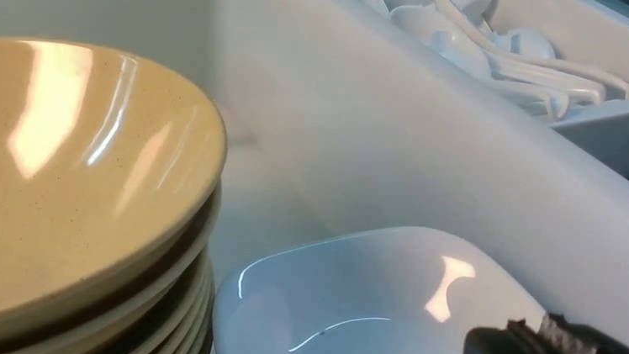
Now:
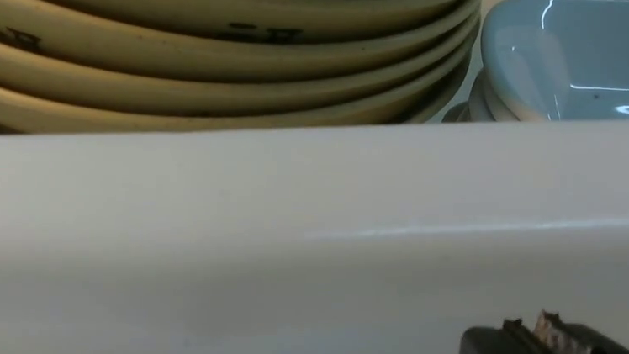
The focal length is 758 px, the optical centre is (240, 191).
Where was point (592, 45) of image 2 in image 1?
[300, 292]
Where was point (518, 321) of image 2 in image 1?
on the gripper
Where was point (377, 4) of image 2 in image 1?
out of view
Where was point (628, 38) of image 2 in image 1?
[327, 277]
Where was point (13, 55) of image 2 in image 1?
out of view
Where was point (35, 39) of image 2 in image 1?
out of view
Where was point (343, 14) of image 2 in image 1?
out of view
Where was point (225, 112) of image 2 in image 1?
out of view
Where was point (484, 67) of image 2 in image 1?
out of view
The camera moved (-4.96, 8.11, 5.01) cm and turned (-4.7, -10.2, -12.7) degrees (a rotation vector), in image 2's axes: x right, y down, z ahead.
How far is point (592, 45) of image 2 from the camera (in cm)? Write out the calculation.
Match in image 1: (300, 292)
Lens distortion: small
With the camera's turn undone = (300, 292) rotated by (4.7, 10.2, 12.7) degrees = (419, 258)
Disparity in y = 258 - 45 = 213 px
Pixels from centre = 258 - 191 = 67 px
Depth = (focal length * move down - pixels from centre * move ahead) / disparity = (758 * 8.11 - 67 * 5.01) / 213 = (6147.38 - 335.67) / 213 = 5811.71 / 213 = 27.3 cm
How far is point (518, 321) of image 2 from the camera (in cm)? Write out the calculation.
Match in image 1: it moves with the camera, so can't triangulate
Depth by eye ~ 11.9 cm
